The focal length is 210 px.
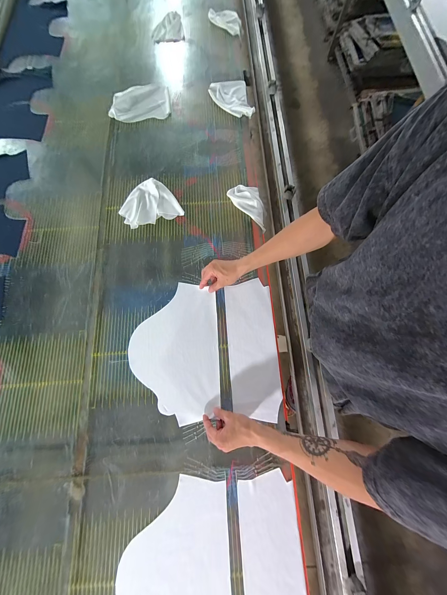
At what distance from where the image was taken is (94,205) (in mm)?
717

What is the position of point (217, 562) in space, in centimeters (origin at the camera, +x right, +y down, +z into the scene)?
(-1.5, 62.3, 48.5)

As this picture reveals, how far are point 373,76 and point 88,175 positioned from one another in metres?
2.45

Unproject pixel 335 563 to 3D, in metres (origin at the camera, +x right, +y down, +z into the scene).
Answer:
(0.257, 0.613, 0.475)

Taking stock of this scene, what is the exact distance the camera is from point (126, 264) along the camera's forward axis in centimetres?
64.6

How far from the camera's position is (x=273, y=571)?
0.46m

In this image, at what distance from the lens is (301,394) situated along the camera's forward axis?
22.38 inches

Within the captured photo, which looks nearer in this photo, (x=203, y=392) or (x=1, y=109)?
(x=203, y=392)

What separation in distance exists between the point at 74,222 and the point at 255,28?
1.22 metres

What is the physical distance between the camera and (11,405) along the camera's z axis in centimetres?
57.8

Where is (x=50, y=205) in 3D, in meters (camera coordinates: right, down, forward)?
(-0.598, -0.320, 0.716)

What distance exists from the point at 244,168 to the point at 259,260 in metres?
0.45

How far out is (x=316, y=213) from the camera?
0.43 meters

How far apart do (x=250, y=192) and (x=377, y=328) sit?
60.4 centimetres

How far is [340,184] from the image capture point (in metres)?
0.36

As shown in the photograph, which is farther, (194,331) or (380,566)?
(380,566)

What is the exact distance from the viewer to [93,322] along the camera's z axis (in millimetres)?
631

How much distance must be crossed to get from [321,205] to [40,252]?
0.84m

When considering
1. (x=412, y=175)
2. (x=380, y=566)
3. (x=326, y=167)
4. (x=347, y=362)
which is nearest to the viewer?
(x=412, y=175)

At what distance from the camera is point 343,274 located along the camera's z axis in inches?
13.44

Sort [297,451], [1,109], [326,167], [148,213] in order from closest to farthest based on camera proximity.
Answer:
[297,451] < [148,213] < [1,109] < [326,167]

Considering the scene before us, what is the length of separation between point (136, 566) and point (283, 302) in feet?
2.44

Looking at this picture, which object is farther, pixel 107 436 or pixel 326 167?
pixel 326 167
